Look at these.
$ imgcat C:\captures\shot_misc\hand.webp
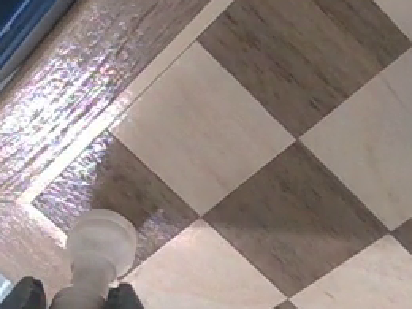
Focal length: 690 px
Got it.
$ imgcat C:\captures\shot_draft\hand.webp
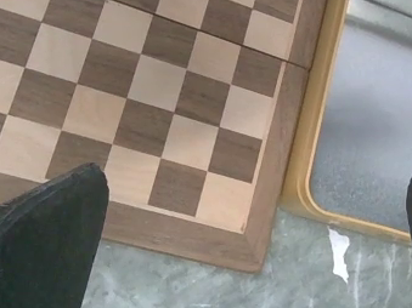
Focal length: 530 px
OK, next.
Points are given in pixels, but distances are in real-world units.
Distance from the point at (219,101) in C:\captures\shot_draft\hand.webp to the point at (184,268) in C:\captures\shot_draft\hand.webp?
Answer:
approximately 113mm
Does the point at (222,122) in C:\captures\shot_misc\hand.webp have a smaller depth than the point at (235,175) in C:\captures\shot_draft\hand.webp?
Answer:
yes
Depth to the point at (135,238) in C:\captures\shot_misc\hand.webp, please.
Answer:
approximately 165mm
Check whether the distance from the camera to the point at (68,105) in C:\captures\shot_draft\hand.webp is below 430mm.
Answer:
yes
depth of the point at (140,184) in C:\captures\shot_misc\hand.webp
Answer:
approximately 162mm
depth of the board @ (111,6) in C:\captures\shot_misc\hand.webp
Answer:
approximately 144mm
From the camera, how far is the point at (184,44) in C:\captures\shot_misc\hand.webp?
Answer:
approximately 146mm
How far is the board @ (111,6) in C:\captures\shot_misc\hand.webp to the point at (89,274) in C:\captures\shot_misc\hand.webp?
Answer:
approximately 57mm
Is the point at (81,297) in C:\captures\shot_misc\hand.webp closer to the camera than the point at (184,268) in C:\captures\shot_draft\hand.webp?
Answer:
yes
